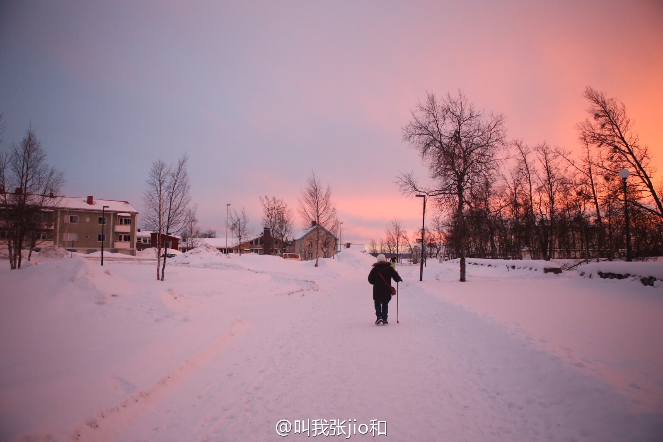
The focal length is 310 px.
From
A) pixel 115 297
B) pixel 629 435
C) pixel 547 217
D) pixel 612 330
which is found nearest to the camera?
pixel 629 435

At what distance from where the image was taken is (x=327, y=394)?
14.8 ft

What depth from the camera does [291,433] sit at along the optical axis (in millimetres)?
3572

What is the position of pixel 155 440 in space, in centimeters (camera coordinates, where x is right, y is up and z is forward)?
(-194, -242, 340)

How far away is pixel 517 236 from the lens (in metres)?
34.0

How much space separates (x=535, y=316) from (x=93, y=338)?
10011 millimetres

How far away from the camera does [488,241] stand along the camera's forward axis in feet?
145

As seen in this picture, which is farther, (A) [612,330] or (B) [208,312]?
(B) [208,312]

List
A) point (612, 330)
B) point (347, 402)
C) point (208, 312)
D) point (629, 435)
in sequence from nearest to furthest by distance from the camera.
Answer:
point (629, 435) → point (347, 402) → point (612, 330) → point (208, 312)

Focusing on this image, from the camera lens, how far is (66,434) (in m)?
3.20

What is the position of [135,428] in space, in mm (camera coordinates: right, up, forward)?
(-2310, -2437, 3635)

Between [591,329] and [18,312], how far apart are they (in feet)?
39.1

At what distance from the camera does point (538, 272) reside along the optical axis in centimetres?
2108

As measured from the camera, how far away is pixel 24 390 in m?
3.74

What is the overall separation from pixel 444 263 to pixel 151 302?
4315 centimetres

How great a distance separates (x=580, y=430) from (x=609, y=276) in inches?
436

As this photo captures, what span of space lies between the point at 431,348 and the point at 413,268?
3730 centimetres

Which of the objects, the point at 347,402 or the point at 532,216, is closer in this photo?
the point at 347,402

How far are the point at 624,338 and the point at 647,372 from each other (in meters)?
1.84

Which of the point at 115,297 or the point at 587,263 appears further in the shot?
the point at 587,263

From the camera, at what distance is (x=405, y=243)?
7669cm

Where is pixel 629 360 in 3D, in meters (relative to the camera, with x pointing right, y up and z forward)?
(4.60, -2.15, 4.77)

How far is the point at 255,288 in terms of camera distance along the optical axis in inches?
662
